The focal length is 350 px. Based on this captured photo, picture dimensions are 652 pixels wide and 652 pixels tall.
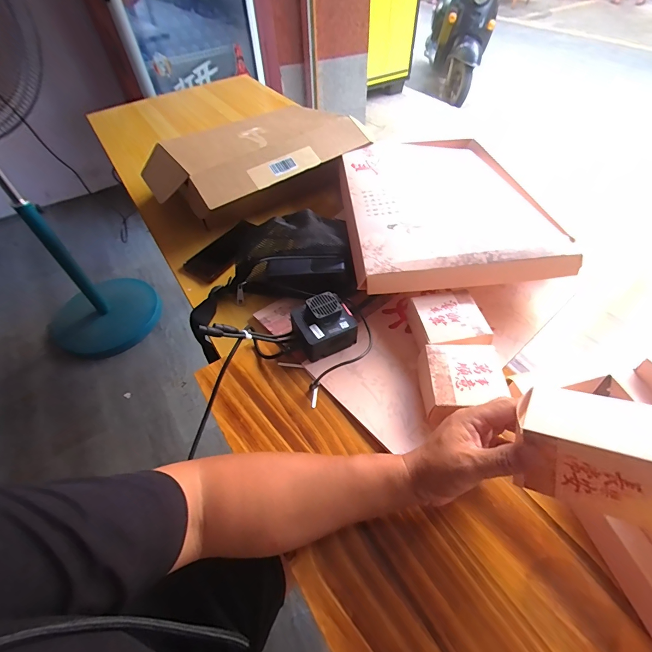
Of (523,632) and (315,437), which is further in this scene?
(315,437)

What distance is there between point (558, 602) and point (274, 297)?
0.506 metres

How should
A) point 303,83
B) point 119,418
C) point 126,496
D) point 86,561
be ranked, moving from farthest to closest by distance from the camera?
1. point 303,83
2. point 119,418
3. point 126,496
4. point 86,561

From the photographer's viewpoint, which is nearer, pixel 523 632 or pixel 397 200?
pixel 523 632

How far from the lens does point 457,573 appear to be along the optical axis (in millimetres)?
337

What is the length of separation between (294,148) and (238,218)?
17.5 centimetres

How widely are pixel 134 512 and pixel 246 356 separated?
0.260 m

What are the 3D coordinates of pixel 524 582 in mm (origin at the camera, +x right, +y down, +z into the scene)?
(189, 244, 330)

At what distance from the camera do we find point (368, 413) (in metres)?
0.437

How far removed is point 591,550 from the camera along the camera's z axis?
34.8 centimetres

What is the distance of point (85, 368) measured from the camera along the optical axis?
1.477m

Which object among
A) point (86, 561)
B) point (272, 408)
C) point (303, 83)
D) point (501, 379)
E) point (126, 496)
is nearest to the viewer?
point (86, 561)

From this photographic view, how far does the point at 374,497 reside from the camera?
0.326m

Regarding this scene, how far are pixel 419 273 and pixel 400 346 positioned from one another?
0.352ft

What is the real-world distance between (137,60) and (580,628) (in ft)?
6.279

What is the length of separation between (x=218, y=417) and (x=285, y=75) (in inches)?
91.93

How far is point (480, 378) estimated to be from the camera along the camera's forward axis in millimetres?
406

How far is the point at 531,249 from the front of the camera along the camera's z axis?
1.579 feet

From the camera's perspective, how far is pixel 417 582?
13.09 inches

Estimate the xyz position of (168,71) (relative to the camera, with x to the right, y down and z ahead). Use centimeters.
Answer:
(-71.0, -114.8, 156.3)

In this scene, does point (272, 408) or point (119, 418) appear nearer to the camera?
point (272, 408)

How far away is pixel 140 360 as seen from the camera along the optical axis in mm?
1538

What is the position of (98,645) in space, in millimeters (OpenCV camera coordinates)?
(-144, 201, 219)
